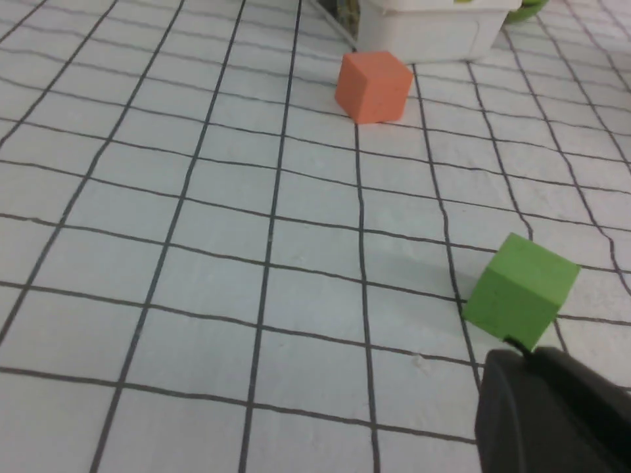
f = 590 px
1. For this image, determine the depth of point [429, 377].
25.7 cm
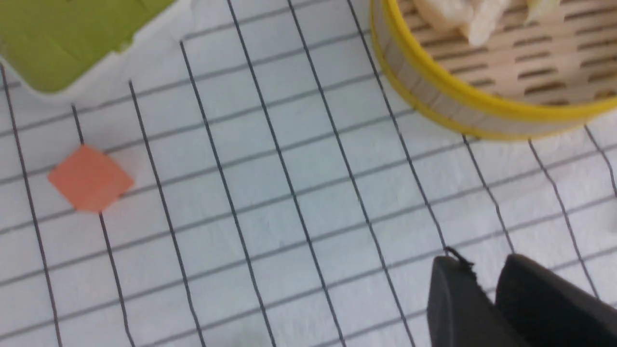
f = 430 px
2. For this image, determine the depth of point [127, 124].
34.6 cm
